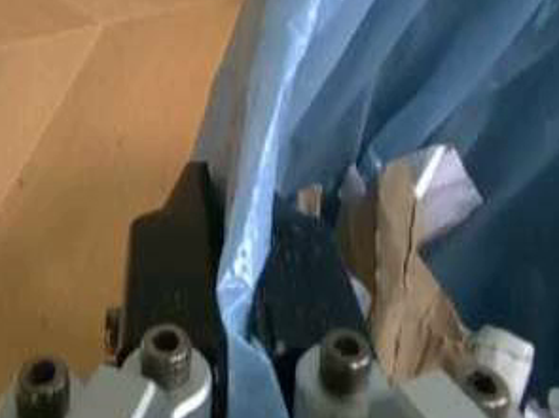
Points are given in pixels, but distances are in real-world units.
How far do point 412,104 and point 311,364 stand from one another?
0.458ft

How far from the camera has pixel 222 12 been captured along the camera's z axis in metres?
0.615

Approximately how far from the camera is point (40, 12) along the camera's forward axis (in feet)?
1.819

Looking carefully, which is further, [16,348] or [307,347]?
[16,348]

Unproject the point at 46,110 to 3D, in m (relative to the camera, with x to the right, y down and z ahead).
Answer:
(-0.207, -0.066, 0.517)

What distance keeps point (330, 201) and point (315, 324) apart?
129 millimetres

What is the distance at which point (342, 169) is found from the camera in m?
0.222

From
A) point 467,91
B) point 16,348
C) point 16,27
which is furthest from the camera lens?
point 16,27

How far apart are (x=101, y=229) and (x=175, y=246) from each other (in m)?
0.406

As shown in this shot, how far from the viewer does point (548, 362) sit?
258 mm

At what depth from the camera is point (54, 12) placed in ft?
1.833

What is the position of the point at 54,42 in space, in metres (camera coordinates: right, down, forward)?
(-0.211, -0.117, 0.546)

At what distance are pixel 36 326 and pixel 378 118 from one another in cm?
32.5

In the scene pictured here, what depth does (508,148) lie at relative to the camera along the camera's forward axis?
0.229 meters

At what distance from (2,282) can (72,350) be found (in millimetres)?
70

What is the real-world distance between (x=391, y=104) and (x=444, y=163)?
0.89 inches

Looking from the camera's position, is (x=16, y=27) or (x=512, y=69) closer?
(x=512, y=69)

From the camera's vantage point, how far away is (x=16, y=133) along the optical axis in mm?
500

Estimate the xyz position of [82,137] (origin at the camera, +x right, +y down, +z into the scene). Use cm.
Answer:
(-17.3, -4.8, 51.8)

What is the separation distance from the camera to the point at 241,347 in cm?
9.3

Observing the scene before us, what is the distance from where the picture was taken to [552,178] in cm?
23.1

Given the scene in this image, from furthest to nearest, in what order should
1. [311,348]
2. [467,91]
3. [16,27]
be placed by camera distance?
1. [16,27]
2. [467,91]
3. [311,348]
